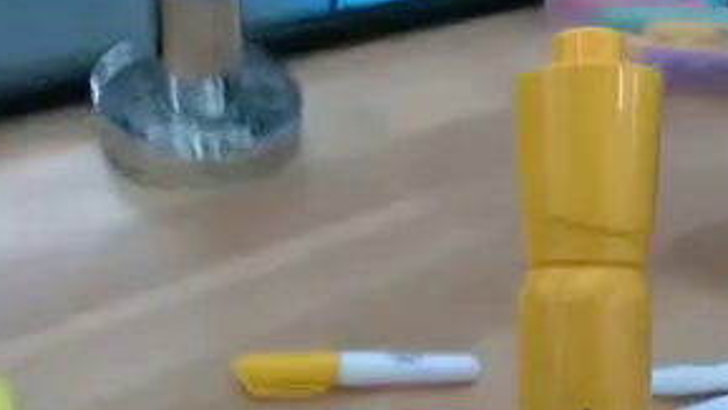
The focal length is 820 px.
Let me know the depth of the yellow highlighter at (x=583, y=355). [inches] ~3.5 inches
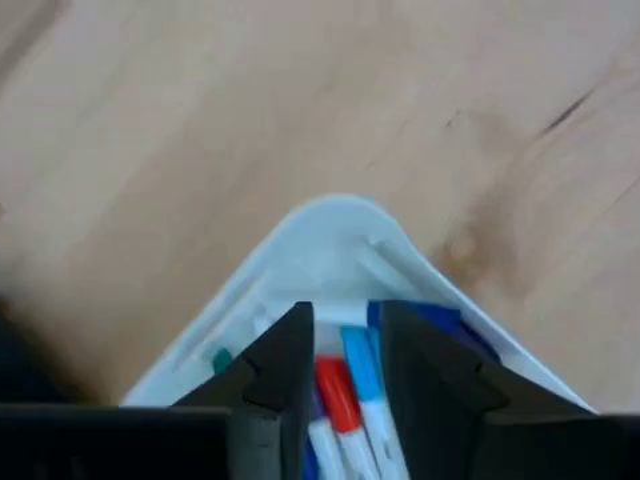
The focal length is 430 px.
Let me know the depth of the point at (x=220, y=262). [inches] ~8.6 inches
